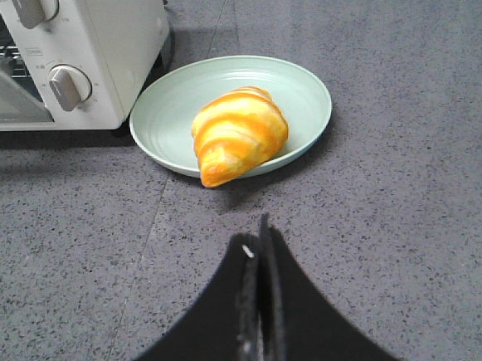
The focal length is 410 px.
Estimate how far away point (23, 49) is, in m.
0.33
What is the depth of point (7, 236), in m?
0.33
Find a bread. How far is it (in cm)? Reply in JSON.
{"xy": [240, 130], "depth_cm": 31.4}
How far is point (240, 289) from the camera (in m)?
0.08
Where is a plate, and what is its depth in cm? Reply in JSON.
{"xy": [166, 108], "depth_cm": 43.5}
